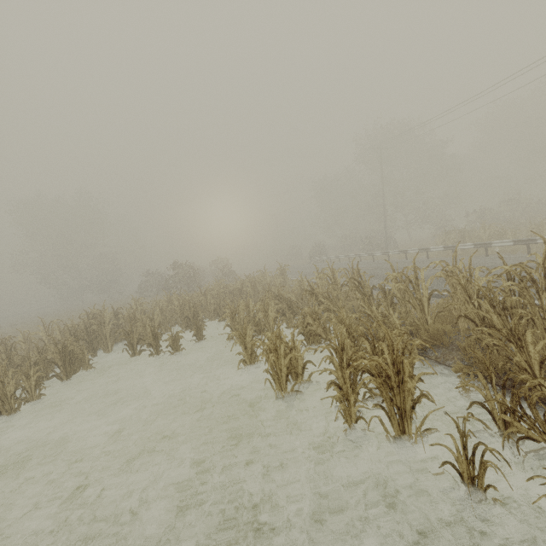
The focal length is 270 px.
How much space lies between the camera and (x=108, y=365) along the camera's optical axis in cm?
1077

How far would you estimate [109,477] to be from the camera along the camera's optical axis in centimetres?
498

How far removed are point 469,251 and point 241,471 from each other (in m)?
19.2

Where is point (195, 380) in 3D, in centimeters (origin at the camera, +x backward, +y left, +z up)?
(-855, 242, -336)

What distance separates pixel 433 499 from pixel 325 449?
1652 mm

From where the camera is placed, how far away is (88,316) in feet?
40.9

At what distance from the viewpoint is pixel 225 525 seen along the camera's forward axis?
11.9 feet

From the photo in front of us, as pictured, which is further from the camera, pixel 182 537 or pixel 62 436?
pixel 62 436

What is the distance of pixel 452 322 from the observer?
664 centimetres

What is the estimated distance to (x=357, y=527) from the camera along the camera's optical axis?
10.8 ft

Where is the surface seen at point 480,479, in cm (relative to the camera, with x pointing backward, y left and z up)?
(-286, -218, -216)

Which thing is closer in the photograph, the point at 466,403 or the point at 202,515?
the point at 202,515

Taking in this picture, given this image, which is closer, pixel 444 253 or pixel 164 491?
pixel 164 491

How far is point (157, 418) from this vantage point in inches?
264

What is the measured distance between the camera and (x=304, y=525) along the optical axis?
135 inches

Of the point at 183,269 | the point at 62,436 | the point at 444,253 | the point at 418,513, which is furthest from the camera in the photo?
the point at 183,269

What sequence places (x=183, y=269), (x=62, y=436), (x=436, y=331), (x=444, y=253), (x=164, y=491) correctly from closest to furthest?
(x=164, y=491), (x=436, y=331), (x=62, y=436), (x=444, y=253), (x=183, y=269)

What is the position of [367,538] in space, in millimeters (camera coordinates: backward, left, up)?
(-3141, -1084, -3057)

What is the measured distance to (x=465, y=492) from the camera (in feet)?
11.3

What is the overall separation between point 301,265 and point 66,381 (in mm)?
29352
